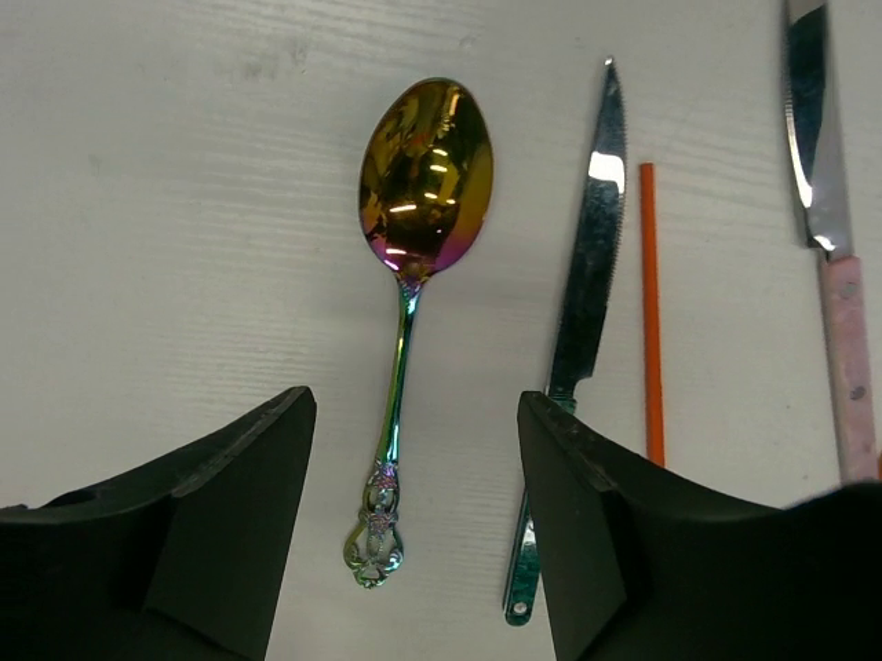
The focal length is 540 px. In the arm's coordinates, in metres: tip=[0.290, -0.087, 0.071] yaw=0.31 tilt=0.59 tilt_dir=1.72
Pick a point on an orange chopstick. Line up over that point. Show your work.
Orange chopstick: pixel (648, 171)
Going straight down, the gripper lands at: (405, 340)
Offset right in the image ~ 0.085 m
Offset up in the image ~ 0.061 m
Image right, in the arm's axes = (cos(yaw), sin(yaw)) = (cos(0.31), sin(0.31)) = (0.952, 0.305)
Image up, in the arm's axes = (-sin(yaw), cos(yaw)) = (-0.305, 0.952)
Move = offset right * image right + offset up * image up = 0.085 * (0.952, 0.305) + 0.061 * (-0.305, 0.952) = (0.062, 0.084) m
Target = tip + move = (0.290, -0.087) + (0.062, 0.084) = (0.352, -0.003) m
Distance to move = sqrt(0.062**2 + 0.084**2) = 0.104 m
Lined up before the move (within 0.02 m)? 0.104 >= 0.02, so no
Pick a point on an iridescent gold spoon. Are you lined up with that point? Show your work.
Iridescent gold spoon: pixel (427, 168)
Going straight down, the gripper lands at: (405, 340)
Offset right in the image ~ 0.006 m
Offset up in the image ~ 0.061 m
Image right, in the arm's axes = (cos(yaw), sin(yaw)) = (cos(0.31), sin(0.31)) = (0.952, 0.305)
Image up, in the arm's axes = (-sin(yaw), cos(yaw)) = (-0.305, 0.952)
Move = offset right * image right + offset up * image up = 0.006 * (0.952, 0.305) + 0.061 * (-0.305, 0.952) = (-0.013, 0.060) m
Target = tip + move = (0.290, -0.087) + (-0.013, 0.060) = (0.277, -0.027) m
Distance to move = sqrt((-0.013)**2 + 0.060**2) = 0.061 m
Lined up (within 0.02 m)? 0.061 >= 0.02, so no
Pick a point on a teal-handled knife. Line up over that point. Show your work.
Teal-handled knife: pixel (593, 262)
Going straight down, the gripper lands at: (405, 340)
Offset right in the image ~ 0.067 m
Offset up in the image ~ 0.030 m
Image right, in the arm's axes = (cos(yaw), sin(yaw)) = (cos(0.31), sin(0.31)) = (0.952, 0.305)
Image up, in the arm's axes = (-sin(yaw), cos(yaw)) = (-0.305, 0.952)
Move = offset right * image right + offset up * image up = 0.067 * (0.952, 0.305) + 0.030 * (-0.305, 0.952) = (0.055, 0.049) m
Target = tip + move = (0.290, -0.087) + (0.055, 0.049) = (0.345, -0.038) m
Distance to move = sqrt(0.055**2 + 0.049**2) = 0.074 m
Lined up before the move (within 0.02 m)? 0.074 >= 0.02, so no
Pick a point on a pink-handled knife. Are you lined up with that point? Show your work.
Pink-handled knife: pixel (809, 76)
Going straight down, the gripper lands at: (405, 340)
Offset right in the image ~ 0.136 m
Offset up in the image ~ 0.093 m
Image right, in the arm's axes = (cos(yaw), sin(yaw)) = (cos(0.31), sin(0.31)) = (0.952, 0.305)
Image up, in the arm's axes = (-sin(yaw), cos(yaw)) = (-0.305, 0.952)
Move = offset right * image right + offset up * image up = 0.136 * (0.952, 0.305) + 0.093 * (-0.305, 0.952) = (0.101, 0.130) m
Target = tip + move = (0.290, -0.087) + (0.101, 0.130) = (0.391, 0.043) m
Distance to move = sqrt(0.101**2 + 0.130**2) = 0.165 m
Lined up (within 0.02 m)? 0.165 >= 0.02, so no
